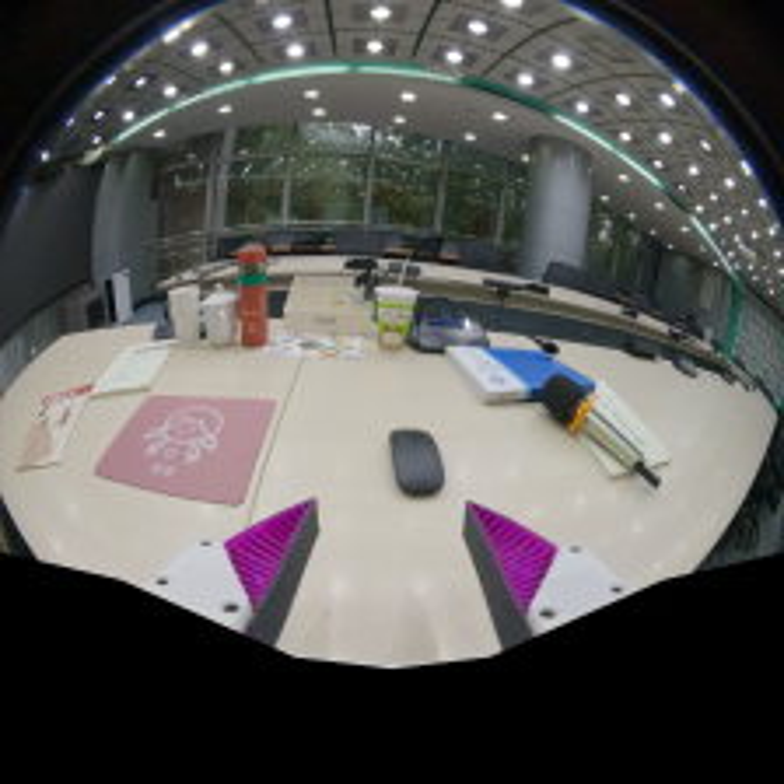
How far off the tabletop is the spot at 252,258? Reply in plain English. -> Measured up from the tabletop, the spot at 252,258 is at 198 millimeters.
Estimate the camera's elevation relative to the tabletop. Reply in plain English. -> The camera is 260 millimeters above the tabletop.
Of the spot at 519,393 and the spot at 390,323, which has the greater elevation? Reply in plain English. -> The one that's higher is the spot at 390,323.
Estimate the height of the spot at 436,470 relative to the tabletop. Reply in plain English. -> Measured up from the tabletop, the spot at 436,470 is at 21 millimeters.
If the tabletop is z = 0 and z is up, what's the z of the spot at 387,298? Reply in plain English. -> Relative to the tabletop, the height of the spot at 387,298 is 122 millimeters.
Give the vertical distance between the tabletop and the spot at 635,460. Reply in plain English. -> Measured up from the tabletop, the spot at 635,460 is at 34 millimeters.
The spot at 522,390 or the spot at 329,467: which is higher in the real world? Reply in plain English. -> Of the spot at 522,390 and the spot at 329,467, the spot at 522,390 is higher.
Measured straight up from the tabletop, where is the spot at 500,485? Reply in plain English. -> The spot at 500,485 is 0 millimeters above the tabletop.
